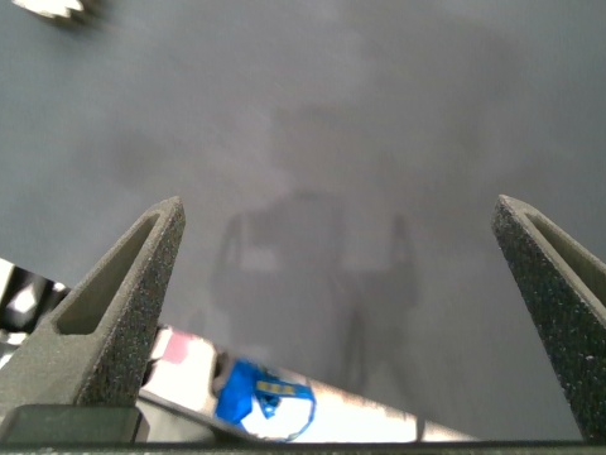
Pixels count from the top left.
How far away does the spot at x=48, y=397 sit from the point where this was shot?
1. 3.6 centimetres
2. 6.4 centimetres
2.
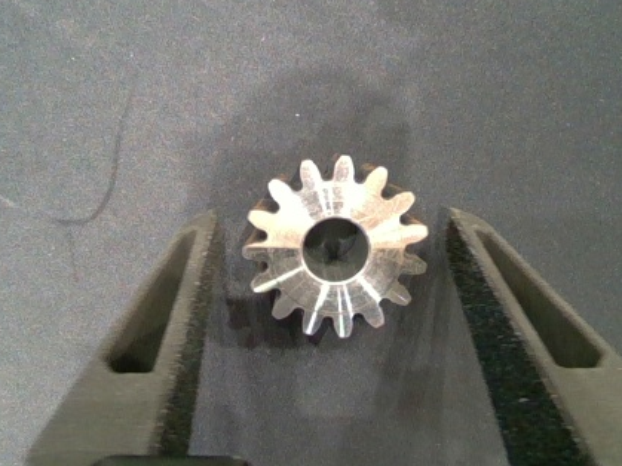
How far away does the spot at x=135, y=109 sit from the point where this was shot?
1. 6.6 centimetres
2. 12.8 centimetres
2.
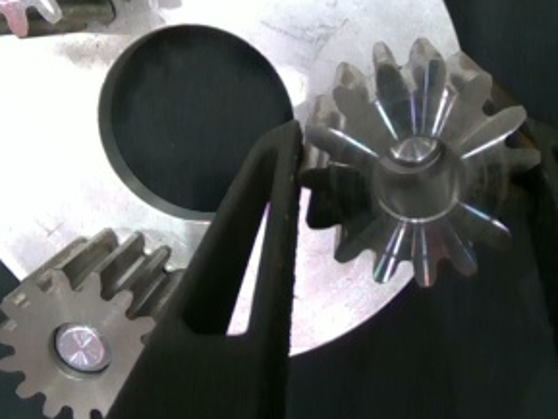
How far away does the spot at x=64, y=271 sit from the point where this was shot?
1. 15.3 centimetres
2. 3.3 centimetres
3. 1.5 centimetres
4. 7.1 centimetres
1.
